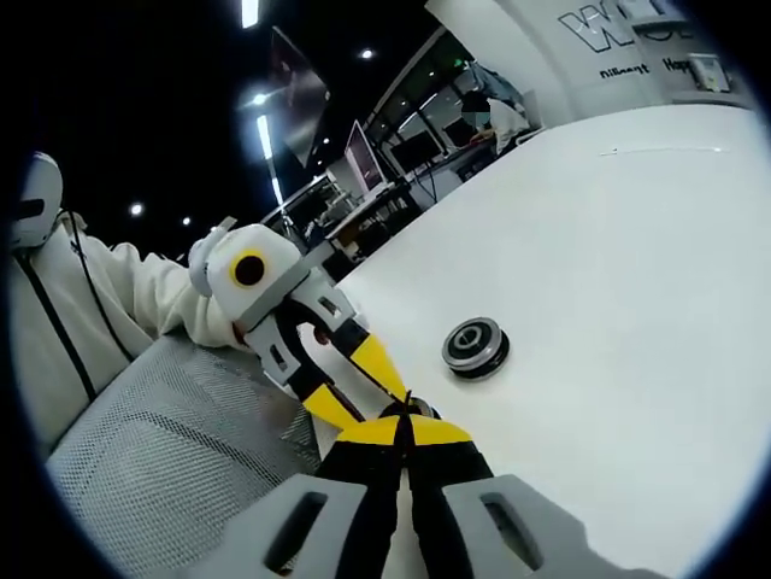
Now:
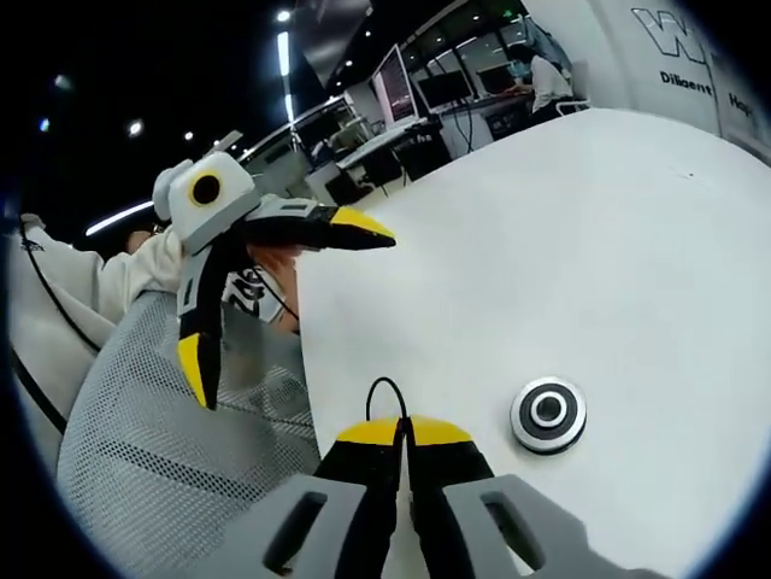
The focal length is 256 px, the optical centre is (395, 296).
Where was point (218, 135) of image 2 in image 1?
[215, 221]
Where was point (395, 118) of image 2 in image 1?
[369, 188]
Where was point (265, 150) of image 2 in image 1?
hidden
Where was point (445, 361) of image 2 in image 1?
[405, 342]
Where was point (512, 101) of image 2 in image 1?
[477, 149]
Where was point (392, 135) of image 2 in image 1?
[367, 203]
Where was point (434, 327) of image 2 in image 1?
[399, 325]
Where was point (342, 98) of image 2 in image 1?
[325, 176]
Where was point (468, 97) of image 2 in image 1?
[438, 155]
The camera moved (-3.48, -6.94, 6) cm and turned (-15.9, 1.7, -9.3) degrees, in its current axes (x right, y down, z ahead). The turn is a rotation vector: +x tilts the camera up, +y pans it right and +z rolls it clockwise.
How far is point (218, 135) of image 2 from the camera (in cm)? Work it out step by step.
Match in image 1: (215, 221)
Lens distortion: too large to triangulate
Depth by eye ~ 305.4 cm
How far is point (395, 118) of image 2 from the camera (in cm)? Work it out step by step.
Match in image 1: (369, 188)
Lens distortion: too large to triangulate
Depth by eye ~ 67.0 cm
